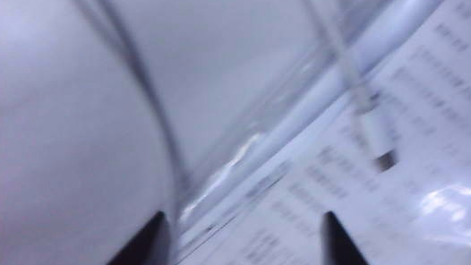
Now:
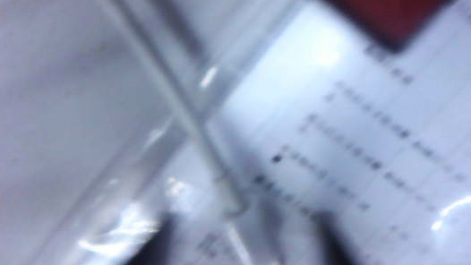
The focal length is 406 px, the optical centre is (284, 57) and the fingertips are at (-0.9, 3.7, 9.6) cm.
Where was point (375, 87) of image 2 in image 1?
[443, 51]
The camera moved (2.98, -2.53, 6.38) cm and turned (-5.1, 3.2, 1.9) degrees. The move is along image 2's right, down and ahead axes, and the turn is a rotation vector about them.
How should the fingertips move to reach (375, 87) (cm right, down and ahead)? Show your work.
Same point in image 1: (443, 51)
Lens distortion: small
With the camera's turn undone = (443, 51) rotated by (5.1, -3.2, -1.9) degrees = (417, 10)
Disparity in y = 10 - 87 = -77 px
Pixels from centre = 10 - 57 = -47 px
Depth = (focal length × move down - pixels from centre × move ahead) / disparity = (406 × (-2.53) - (-47) × 6.38) / (-77) = (-1027.18 - (-299.86)) / (-77) = -727.32 / (-77) = 9.4 cm
Right of the camera = (x - centre x) × depth / focal length = (375 - 284) × 9.4 / 406 = 2.1 cm
Down from the camera = (y - centre y) × depth / focal length = (87 - 57) × 9.4 / 406 = 0.7 cm
From the fingertips = (right, down, depth) - fingertips = (2.1, 0.7, 9.4) - (-0.9, 3.7, 9.6) = (3.0, -3.0, -0.2) cm
Between the fingers? no
